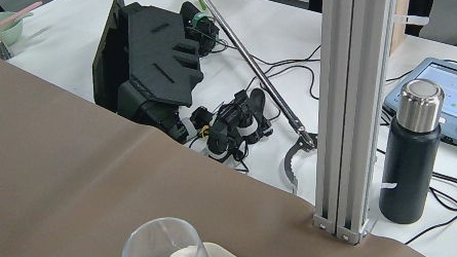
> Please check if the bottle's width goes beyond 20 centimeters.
No
